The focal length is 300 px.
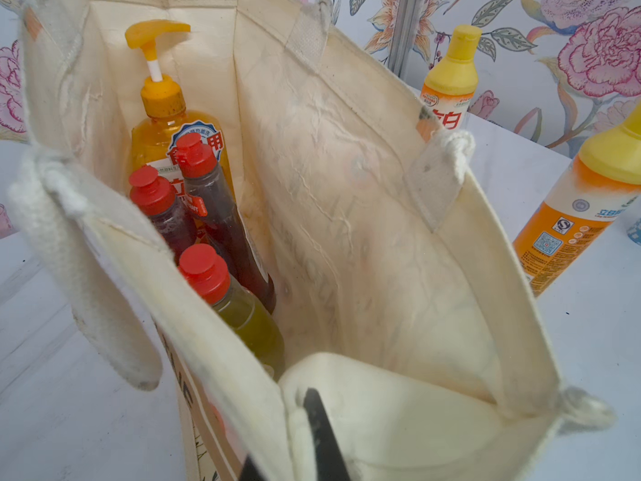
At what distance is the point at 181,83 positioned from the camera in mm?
275

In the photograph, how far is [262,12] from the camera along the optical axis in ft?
0.763

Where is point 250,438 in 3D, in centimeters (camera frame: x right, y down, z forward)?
(-1.5, 3.9, 6.4)

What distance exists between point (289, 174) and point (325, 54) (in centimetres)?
8.6

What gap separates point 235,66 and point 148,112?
3.44 inches

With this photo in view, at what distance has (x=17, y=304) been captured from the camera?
1.183 ft

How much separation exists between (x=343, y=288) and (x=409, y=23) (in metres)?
0.781

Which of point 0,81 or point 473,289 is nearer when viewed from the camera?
point 473,289

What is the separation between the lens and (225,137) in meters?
0.316

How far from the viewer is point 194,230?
250 millimetres

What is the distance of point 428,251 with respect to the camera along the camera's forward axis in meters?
0.153

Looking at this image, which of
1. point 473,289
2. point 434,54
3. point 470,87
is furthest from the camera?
point 434,54

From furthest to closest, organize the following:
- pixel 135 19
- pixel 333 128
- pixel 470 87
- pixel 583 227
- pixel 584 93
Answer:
pixel 584 93 → pixel 470 87 → pixel 583 227 → pixel 135 19 → pixel 333 128

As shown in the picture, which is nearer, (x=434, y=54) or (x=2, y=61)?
(x=2, y=61)

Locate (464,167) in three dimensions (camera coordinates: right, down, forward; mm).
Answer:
(58, -28, 130)

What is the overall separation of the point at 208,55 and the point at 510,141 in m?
0.604

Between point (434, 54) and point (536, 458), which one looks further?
point (434, 54)

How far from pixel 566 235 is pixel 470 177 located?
246mm

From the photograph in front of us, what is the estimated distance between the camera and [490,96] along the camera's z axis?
0.715m

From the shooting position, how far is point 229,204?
251 mm

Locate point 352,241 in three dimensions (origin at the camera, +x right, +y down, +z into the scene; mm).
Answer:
(21, 0, 214)

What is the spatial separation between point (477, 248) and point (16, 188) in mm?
152

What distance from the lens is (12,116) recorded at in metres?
0.390
